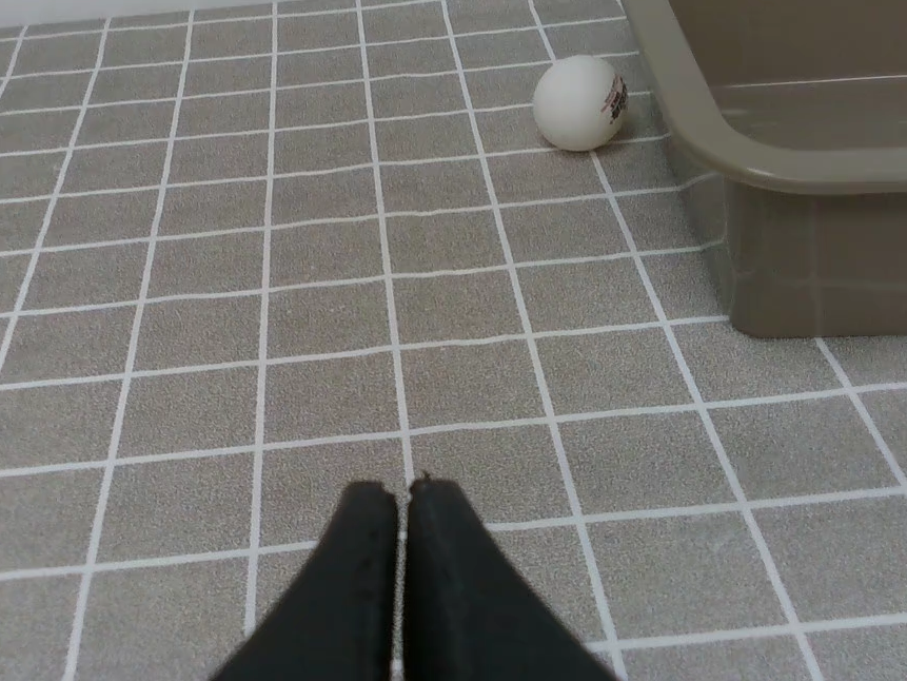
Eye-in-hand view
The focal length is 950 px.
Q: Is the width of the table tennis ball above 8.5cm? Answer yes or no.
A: no
